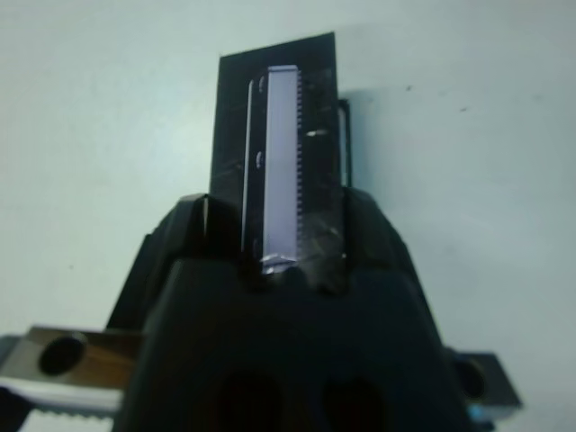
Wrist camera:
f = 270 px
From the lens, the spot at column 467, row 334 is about 162 mm away.
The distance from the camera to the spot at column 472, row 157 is 152 mm.
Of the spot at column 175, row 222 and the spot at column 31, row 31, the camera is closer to the spot at column 175, row 222.
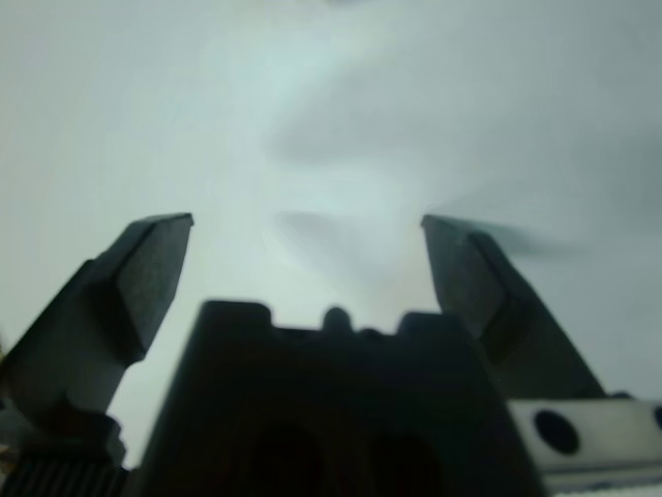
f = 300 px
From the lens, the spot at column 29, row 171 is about 206 mm away.
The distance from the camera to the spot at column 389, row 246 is 137 mm.
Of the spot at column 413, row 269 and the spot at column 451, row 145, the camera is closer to the spot at column 451, row 145.
